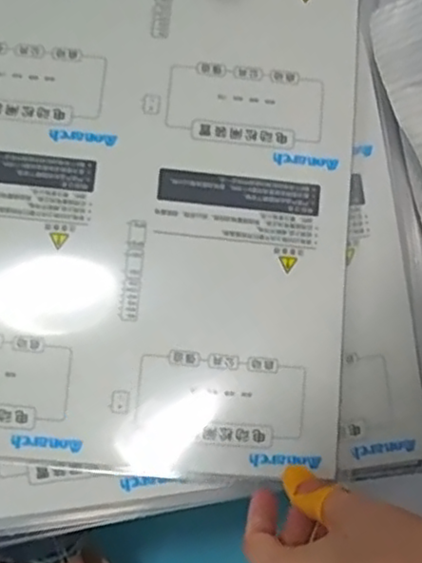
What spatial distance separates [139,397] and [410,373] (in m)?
0.165

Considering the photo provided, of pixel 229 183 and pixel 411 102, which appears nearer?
pixel 411 102

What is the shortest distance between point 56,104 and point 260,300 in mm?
176

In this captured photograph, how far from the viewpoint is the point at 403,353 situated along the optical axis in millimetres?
411

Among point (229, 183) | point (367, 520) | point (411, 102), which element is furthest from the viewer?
point (229, 183)

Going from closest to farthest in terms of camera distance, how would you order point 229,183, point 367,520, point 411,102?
point 367,520 → point 411,102 → point 229,183

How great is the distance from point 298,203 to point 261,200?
0.91 inches

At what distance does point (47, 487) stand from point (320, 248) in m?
0.215

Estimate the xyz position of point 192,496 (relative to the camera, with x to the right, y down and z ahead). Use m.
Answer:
(-0.010, 0.127, 0.389)

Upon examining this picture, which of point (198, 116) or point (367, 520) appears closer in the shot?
point (367, 520)

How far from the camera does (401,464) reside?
400mm

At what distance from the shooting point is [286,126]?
1.420 feet

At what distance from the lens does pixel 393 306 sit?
0.416 m

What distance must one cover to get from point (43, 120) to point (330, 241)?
191 mm

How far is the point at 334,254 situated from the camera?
0.416m

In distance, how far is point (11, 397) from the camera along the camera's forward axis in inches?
15.41

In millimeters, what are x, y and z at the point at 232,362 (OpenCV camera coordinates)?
(13, 49, 399)

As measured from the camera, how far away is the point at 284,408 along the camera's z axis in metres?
0.387

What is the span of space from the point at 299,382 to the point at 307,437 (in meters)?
0.033

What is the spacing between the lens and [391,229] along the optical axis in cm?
42.1

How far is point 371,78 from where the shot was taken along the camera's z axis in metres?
0.438

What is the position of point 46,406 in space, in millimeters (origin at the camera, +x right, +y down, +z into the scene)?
(-95, 73, 391)
